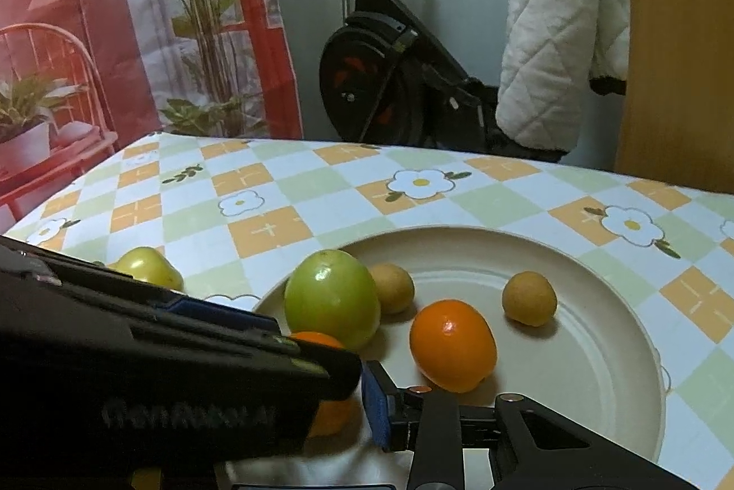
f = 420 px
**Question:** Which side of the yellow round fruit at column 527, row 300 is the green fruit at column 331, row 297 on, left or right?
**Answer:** left

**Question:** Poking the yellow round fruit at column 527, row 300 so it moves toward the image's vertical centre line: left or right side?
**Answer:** right

